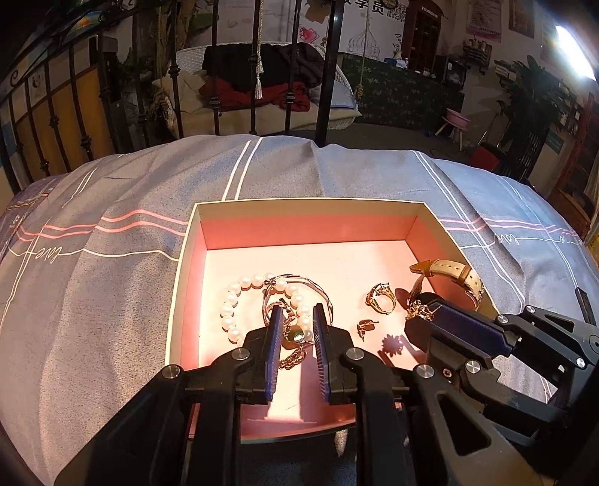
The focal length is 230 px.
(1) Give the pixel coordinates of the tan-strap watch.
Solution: <455, 275>
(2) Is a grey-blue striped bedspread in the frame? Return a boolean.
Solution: True
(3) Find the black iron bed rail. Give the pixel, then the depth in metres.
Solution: <291, 75>, 0.535 m
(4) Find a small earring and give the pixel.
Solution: <364, 326>
